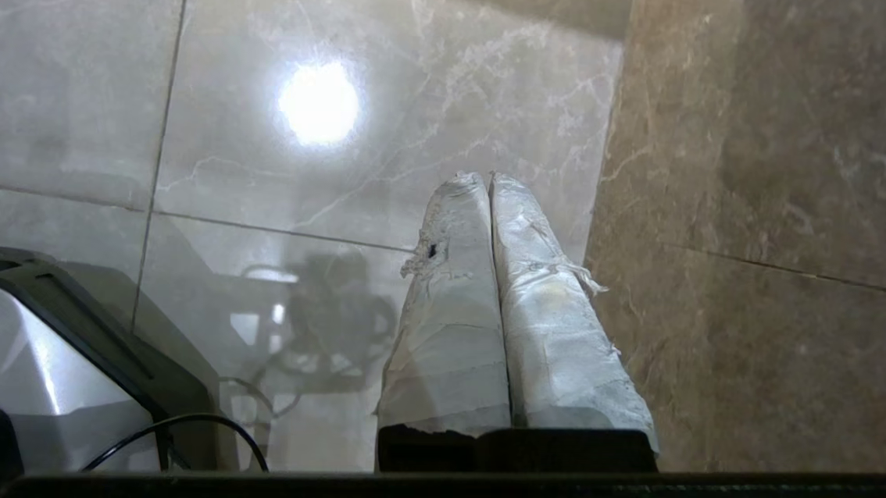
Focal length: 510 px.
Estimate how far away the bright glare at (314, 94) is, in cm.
60.8
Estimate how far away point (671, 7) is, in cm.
62.2
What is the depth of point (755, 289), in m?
0.45
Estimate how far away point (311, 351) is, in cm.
64.6
